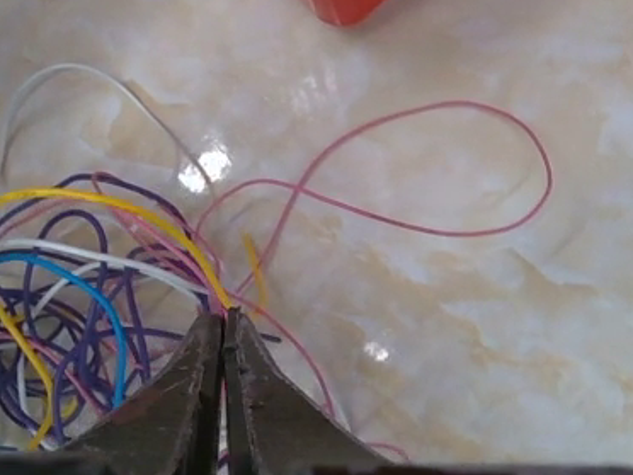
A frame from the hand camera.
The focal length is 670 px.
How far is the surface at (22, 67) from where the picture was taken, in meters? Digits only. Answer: 0.258
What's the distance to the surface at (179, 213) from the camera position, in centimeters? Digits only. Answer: 23.6
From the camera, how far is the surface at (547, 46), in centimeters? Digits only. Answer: 22.6
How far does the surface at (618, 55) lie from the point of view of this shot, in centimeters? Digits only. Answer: 22.2
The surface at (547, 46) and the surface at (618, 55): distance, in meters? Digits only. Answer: 0.021
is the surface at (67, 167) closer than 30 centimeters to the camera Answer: yes
